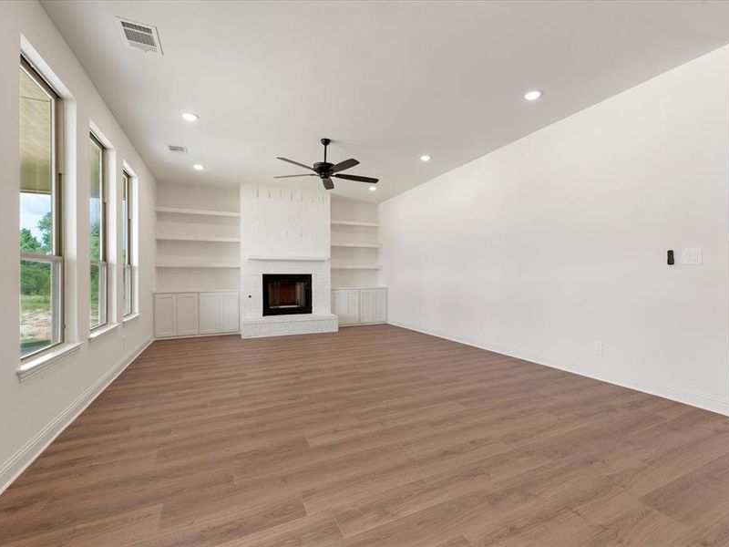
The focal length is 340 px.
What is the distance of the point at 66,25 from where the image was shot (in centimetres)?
244

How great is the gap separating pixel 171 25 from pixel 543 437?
3764 mm

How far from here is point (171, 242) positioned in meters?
6.74

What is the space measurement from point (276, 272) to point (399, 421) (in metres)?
4.93

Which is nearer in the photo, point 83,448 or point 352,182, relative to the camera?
point 83,448

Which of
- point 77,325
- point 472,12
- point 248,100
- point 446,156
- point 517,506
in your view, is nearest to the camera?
point 517,506

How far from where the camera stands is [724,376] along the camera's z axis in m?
2.52

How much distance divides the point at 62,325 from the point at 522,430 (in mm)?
3478

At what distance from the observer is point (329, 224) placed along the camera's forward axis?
23.8ft

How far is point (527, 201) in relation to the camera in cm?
420

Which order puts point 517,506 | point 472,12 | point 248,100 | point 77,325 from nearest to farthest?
point 517,506 < point 472,12 < point 77,325 < point 248,100

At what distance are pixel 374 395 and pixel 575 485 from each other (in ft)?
5.55

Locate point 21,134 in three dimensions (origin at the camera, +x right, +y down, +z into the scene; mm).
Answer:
(-2229, -905, 2321)

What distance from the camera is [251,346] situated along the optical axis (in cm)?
538

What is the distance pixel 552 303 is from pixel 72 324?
15.0 feet

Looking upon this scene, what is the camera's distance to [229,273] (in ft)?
23.4

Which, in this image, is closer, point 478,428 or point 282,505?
point 282,505

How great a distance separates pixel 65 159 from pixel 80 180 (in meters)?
0.17

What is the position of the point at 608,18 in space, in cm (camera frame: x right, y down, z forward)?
(165, -172, 225)

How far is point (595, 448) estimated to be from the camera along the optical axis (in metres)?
2.07

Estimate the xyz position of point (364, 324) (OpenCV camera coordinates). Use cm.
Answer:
(3, 113, 765)

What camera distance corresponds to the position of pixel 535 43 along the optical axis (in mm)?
2508

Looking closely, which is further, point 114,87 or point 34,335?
point 114,87
